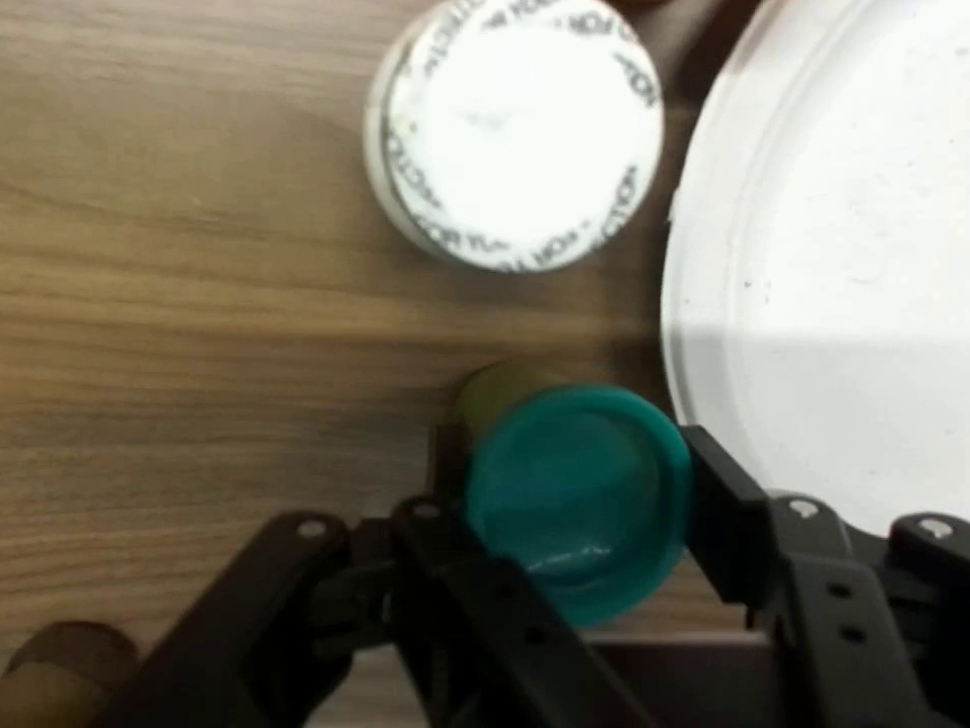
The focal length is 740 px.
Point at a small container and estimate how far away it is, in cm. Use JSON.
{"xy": [577, 498], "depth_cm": 15.5}
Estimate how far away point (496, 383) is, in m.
0.18
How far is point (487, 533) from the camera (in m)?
0.15
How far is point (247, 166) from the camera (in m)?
0.18
